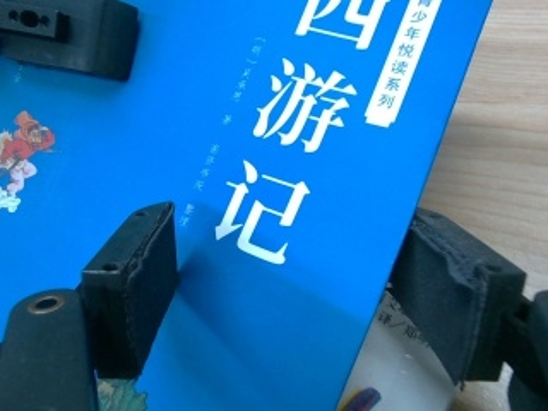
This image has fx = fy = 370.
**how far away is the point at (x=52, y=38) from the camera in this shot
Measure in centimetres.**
11.1 centimetres

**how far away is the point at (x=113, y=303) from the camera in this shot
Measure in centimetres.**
6.2 centimetres

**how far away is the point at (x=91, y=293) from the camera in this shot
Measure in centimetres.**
6.2 centimetres

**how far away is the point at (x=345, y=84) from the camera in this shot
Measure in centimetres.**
9.5 centimetres

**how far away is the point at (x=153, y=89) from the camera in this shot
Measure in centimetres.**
12.2 centimetres

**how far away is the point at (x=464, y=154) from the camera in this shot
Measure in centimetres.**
14.9 centimetres

